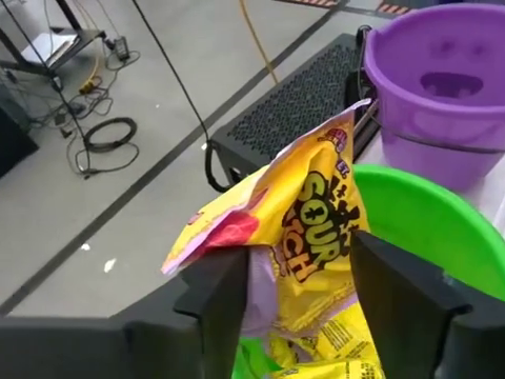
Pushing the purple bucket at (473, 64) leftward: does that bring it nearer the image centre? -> yes
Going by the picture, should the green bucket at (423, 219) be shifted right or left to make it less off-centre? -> left
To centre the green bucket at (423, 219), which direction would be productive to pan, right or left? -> right
